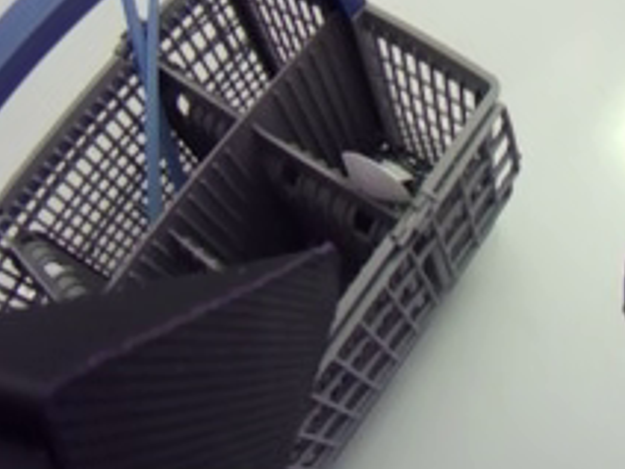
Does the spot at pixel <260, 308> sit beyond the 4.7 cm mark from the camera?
Yep.
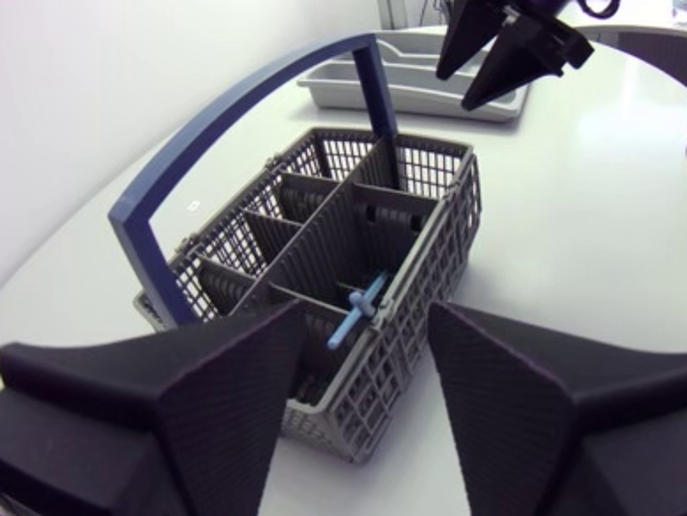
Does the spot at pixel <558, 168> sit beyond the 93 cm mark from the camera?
Nope.
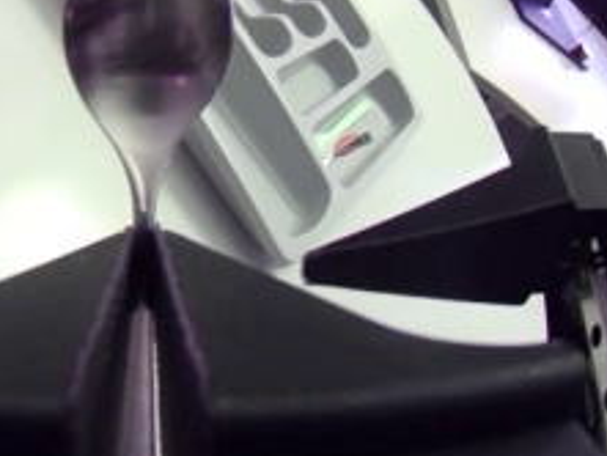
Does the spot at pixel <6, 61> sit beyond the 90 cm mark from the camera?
Nope.
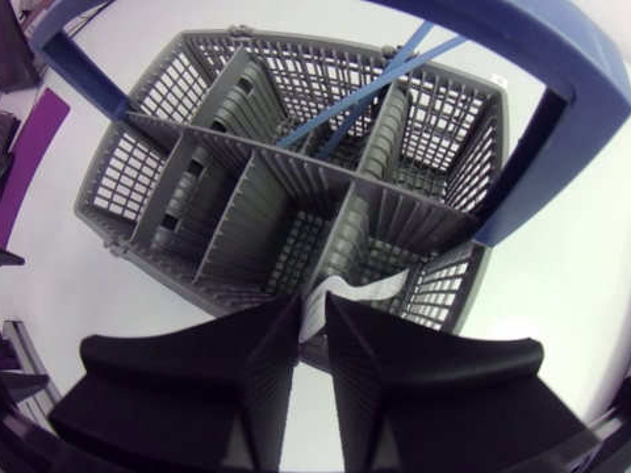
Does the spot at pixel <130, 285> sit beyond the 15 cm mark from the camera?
Yep.
